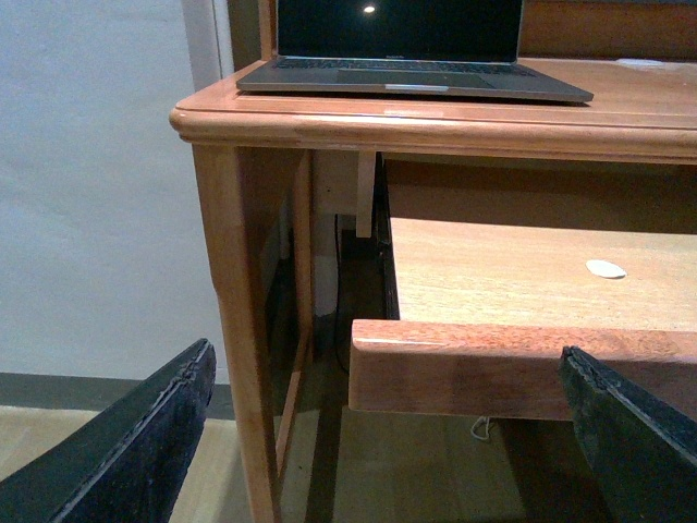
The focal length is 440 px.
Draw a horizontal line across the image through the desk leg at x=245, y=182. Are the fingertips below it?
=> Yes.
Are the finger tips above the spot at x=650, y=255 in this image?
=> No.
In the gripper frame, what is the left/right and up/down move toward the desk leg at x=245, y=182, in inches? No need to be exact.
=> Left: 4 inches; down: 2 inches.
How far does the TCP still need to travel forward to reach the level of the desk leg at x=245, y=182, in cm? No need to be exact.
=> Approximately 28 centimeters.
